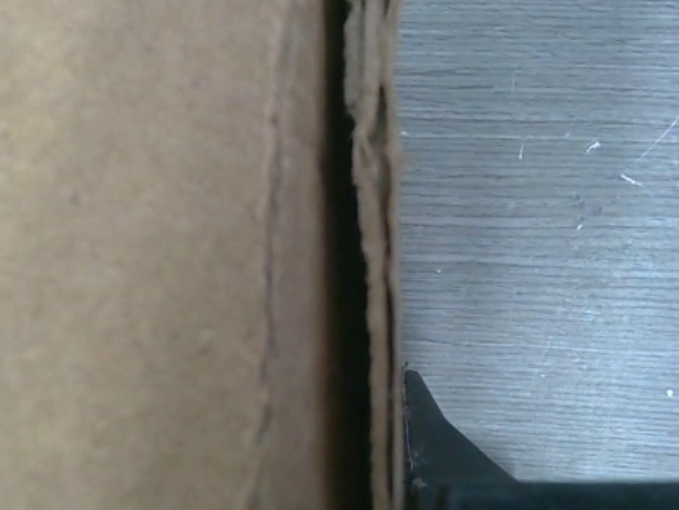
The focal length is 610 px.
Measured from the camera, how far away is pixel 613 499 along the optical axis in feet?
0.104

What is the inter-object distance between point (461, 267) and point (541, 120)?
6.0cm

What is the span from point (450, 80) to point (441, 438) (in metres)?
0.157

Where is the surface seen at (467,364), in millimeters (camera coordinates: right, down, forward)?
(49, 42, 225)

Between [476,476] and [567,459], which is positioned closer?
[476,476]

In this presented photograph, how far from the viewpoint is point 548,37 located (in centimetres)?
21.4

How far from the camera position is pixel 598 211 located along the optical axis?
0.213 metres

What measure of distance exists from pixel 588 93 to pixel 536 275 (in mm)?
67

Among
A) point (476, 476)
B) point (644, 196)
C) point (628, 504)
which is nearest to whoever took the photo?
point (628, 504)

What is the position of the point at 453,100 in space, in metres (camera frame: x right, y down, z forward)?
(0.042, -0.055, 0.221)

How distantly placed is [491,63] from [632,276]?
0.092m

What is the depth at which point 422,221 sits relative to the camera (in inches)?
8.85

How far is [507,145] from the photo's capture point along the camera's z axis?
0.715 feet

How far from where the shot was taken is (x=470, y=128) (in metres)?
0.220

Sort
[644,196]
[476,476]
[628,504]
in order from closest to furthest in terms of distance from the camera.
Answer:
[628,504] < [476,476] < [644,196]

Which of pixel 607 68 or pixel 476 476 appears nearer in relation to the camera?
pixel 476 476

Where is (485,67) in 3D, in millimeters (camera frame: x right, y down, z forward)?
(53, -67, 218)

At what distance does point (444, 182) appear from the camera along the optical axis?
0.223 m

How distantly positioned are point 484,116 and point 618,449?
0.135m

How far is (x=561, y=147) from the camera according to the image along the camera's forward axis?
0.215m

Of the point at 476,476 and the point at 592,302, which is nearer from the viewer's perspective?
the point at 476,476

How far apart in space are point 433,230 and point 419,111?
0.043 meters

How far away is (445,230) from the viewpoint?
223 mm
